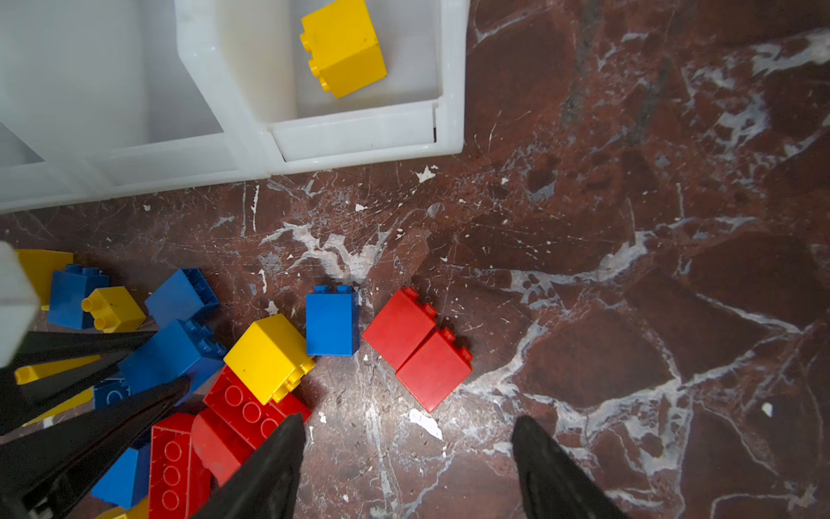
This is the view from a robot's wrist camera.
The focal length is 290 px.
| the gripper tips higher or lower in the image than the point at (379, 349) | lower |
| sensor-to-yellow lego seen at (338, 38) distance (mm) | 169 |
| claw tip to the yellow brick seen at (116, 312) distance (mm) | 244 |
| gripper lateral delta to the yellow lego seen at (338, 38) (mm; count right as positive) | -41 |
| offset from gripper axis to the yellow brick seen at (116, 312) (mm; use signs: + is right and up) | (-214, -40) |
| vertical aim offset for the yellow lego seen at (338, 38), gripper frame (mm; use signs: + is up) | 119 |
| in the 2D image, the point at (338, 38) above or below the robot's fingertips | above |
